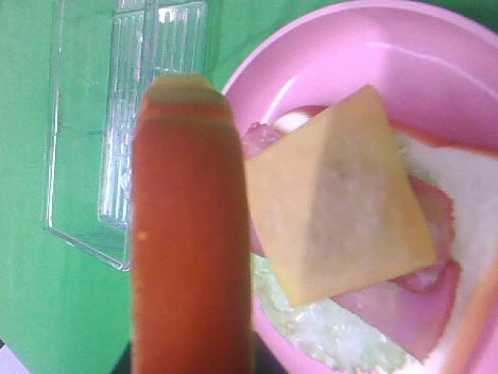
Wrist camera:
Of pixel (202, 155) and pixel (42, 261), pixel (42, 261) is lower.
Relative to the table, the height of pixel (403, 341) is one inch.
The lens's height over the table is nine inches.
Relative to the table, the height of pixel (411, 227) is one inch.
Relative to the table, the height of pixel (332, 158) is one inch.
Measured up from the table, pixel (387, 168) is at one inch.
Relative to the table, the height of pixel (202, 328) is seven inches.
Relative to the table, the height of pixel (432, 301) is one inch.
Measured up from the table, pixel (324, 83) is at zero inches.
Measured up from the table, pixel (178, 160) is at seven inches.
